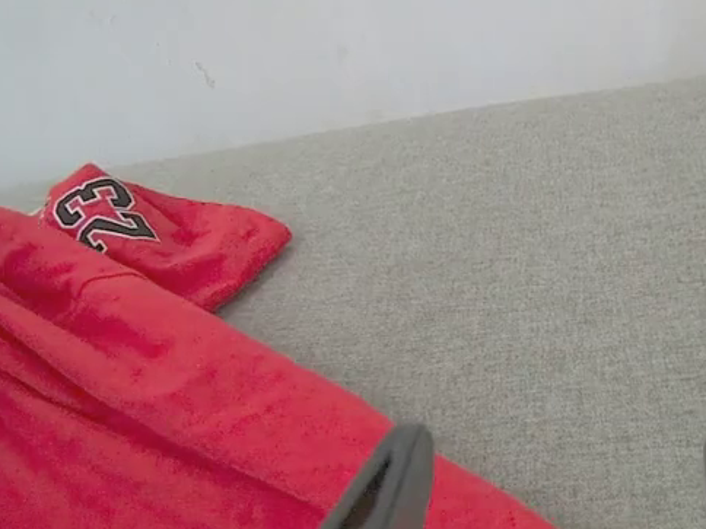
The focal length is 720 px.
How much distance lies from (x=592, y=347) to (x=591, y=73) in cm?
34.6

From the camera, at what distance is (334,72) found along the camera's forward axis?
57.4 centimetres

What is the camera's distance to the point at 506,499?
0.598 feet

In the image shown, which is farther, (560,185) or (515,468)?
(560,185)

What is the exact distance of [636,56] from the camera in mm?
507

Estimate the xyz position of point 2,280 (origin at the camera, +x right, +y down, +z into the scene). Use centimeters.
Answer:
(-11.8, 0.8, 29.4)

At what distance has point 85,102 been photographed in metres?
0.64

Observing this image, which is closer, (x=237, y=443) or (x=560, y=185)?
(x=237, y=443)

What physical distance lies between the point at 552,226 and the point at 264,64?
34.2cm

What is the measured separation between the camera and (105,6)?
1.913 ft

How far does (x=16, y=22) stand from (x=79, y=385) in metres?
0.43

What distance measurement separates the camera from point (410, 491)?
0.308 ft

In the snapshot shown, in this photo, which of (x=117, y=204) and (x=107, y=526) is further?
(x=117, y=204)

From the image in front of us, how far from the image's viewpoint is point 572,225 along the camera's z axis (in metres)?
0.29

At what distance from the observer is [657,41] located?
49.7 centimetres

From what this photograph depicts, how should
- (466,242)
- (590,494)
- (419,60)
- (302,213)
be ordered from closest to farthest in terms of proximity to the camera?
(590,494) → (466,242) → (302,213) → (419,60)

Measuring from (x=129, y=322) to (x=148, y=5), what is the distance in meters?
0.38

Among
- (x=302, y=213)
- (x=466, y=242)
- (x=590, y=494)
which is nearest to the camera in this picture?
(x=590, y=494)

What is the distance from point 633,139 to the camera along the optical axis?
0.34 metres

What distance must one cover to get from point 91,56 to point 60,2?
3.9 cm

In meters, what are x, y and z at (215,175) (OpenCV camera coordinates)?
(-0.072, -0.047, 0.442)

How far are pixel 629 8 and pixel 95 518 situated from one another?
1.462ft

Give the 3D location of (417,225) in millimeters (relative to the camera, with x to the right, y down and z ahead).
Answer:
(28, -17, 328)
